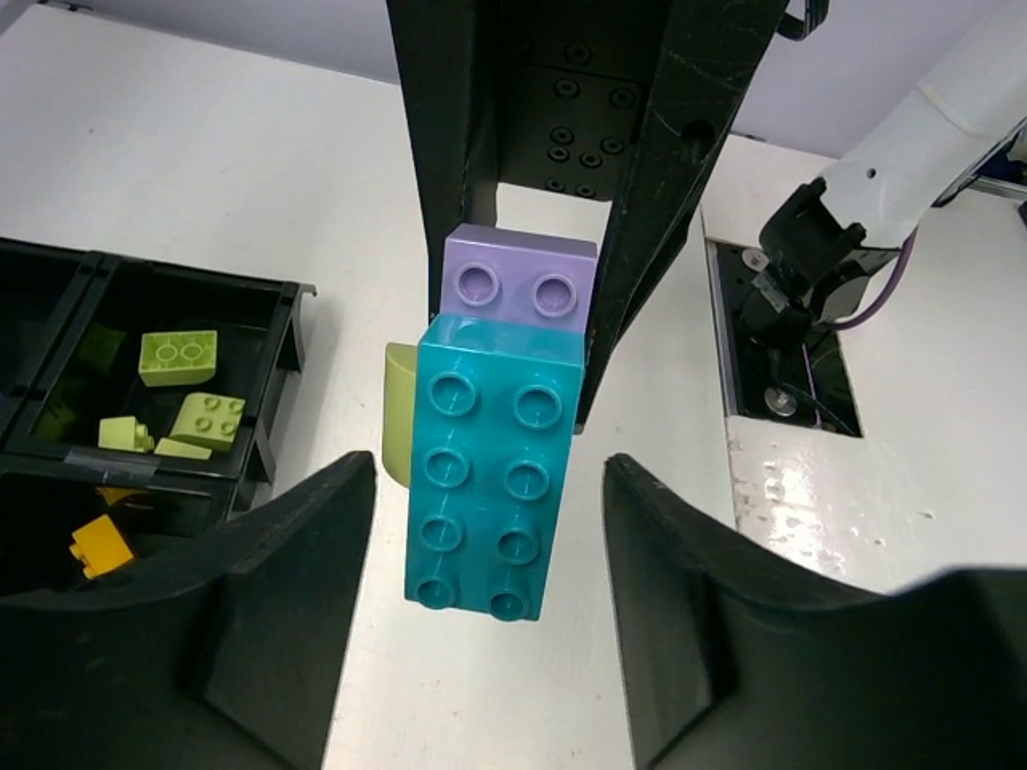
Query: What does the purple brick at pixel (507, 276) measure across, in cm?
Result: My estimate is 1.9 cm.
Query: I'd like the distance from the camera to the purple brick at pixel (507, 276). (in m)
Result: Roughly 0.128 m from the viewpoint.
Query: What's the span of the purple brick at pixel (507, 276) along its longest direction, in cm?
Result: Roughly 3.1 cm.
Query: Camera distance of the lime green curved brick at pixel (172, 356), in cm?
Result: Its depth is about 43.1 cm.
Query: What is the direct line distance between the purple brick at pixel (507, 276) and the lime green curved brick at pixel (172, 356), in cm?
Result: About 38.2 cm.
